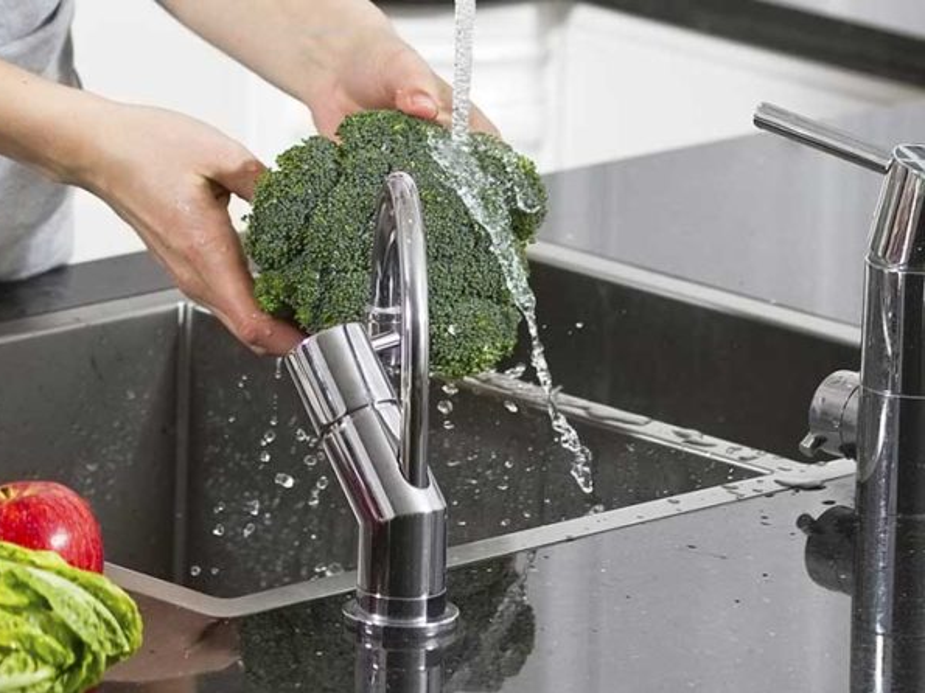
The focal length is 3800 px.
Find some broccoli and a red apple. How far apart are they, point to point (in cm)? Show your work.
Broccoli: at (338, 235), depth ≈ 209.2 cm
Red apple: at (30, 521), depth ≈ 191.7 cm
Difference across the image ≈ 22.5 cm
Depth difference = 209.2 - 191.7 = 17.5 cm
Straight-line distance = √(difference across the image² + depth difference²) = √(22.5² + 17.5²) = 28.5 cm
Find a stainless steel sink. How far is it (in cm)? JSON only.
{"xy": [174, 446], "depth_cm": 252.9}
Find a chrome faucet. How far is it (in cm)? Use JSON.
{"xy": [386, 426], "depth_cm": 184.8}
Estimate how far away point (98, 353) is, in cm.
246.6
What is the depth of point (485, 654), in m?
1.855
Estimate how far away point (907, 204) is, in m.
2.004
